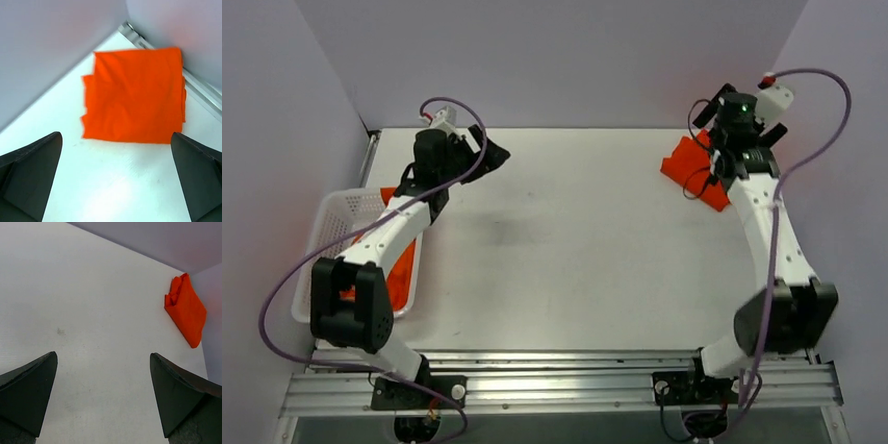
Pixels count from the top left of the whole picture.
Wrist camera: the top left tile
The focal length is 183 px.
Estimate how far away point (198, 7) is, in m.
0.282
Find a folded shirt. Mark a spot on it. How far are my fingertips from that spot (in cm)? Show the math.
Where the fingertips would meet: pixel (112, 133), depth ~ 14.9 cm
Folded shirt: pixel (134, 95), depth ~ 41.1 cm
Ahead = object depth - fingertip depth = 41.1 - 14.9 = 26.2 cm
Right of the fingertips ~ 4.2 cm
Down from the fingertips ~ -5.3 cm
Total distance = sqrt(ahead**2 + right**2 + down**2) = sqrt(26.2**2 + 4.2**2 + (-5.3)**2) = 27.1 cm
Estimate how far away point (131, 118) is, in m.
0.394
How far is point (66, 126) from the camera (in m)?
0.458
